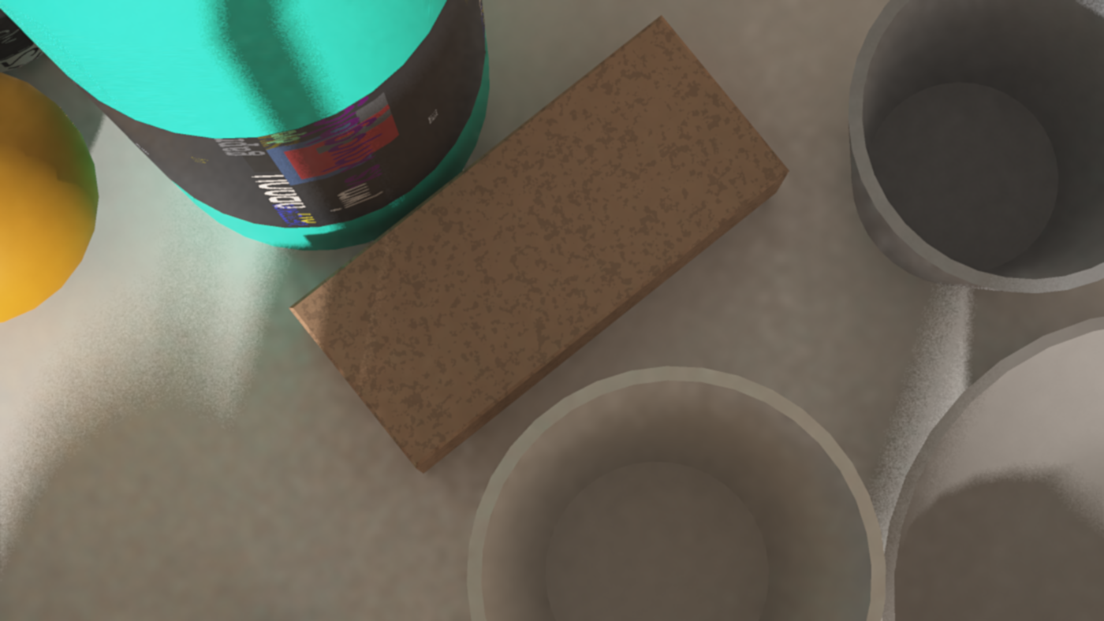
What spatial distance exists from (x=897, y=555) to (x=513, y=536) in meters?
0.09

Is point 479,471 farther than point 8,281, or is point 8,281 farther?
point 479,471

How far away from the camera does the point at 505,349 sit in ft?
1.79

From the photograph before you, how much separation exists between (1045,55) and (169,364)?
0.23 m

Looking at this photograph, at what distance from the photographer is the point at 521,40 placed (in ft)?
1.93

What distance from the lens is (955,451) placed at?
1.818 feet

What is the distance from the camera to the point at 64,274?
0.55 m

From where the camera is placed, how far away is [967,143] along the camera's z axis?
0.58 meters

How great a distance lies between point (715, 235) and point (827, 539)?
89mm

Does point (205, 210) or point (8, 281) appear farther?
point (205, 210)

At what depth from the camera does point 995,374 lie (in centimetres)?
54.6

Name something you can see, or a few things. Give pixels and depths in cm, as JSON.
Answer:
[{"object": "cup", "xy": [983, 141], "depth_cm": 58.3}]

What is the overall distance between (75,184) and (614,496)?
15.0 centimetres

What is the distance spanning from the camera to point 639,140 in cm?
55.2

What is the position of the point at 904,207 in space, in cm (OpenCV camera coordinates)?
(8.8, -2.6, 58.1)

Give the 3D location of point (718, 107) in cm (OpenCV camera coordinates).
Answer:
(4.0, -4.8, 55.2)

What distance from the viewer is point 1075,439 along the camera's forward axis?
57.1 cm

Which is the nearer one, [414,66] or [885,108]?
[414,66]
